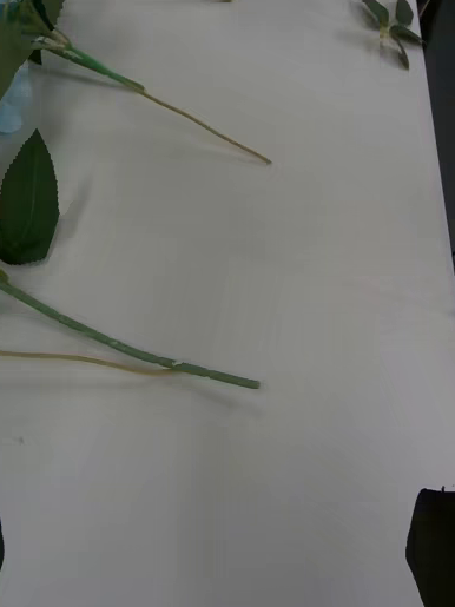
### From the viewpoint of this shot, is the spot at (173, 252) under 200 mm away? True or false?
False.

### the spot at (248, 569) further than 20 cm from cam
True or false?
True.

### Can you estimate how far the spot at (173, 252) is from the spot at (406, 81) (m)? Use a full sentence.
A string stretched from the spot at (406, 81) to the spot at (173, 252) would measure 0.367 m.

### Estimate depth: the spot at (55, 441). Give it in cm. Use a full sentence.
Seen from the camera, the spot at (55, 441) lies at a depth of 25.4 cm.

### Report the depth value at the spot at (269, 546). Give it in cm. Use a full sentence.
The depth of the spot at (269, 546) is 26.5 cm.

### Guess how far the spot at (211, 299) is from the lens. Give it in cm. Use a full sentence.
The estimated depth of the spot at (211, 299) from the camera is 31.9 cm.

